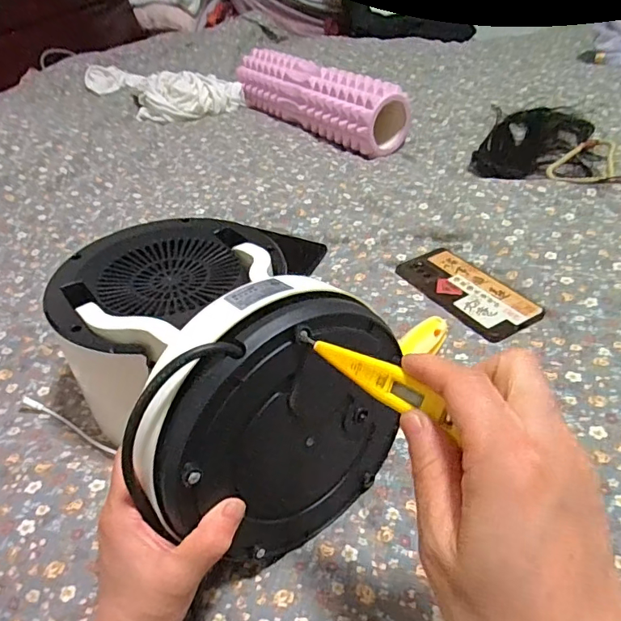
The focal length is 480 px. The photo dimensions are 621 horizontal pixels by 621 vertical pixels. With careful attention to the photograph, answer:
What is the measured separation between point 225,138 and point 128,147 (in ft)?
0.61

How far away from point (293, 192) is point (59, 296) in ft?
1.49

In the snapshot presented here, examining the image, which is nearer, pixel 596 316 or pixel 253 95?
pixel 596 316

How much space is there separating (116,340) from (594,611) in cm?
32.3

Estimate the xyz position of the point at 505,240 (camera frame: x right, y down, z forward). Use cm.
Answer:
(23.9, -8.6, 58.9)

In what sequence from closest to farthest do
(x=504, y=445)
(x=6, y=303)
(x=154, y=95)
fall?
(x=504, y=445), (x=6, y=303), (x=154, y=95)

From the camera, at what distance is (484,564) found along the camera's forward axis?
16.2cm

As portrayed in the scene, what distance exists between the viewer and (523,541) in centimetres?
15.9

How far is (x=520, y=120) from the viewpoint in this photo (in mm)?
871

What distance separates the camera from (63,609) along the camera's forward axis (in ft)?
1.13

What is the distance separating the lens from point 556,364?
444 millimetres

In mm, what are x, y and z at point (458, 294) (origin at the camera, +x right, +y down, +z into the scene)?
(167, -18, 543)

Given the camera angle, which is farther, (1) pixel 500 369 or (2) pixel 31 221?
(2) pixel 31 221

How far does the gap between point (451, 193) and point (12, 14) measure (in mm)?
1480

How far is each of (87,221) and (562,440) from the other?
751 millimetres

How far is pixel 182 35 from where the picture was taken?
5.436ft

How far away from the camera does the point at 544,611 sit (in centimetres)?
15.5

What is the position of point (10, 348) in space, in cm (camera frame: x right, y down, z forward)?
(-34.3, 4.3, 55.1)

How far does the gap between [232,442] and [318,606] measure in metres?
0.14

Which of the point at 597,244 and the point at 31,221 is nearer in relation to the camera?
the point at 597,244

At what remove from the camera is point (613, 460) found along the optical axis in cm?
37.2

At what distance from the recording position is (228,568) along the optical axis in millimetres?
353

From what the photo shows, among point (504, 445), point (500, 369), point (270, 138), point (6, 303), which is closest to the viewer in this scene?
point (504, 445)
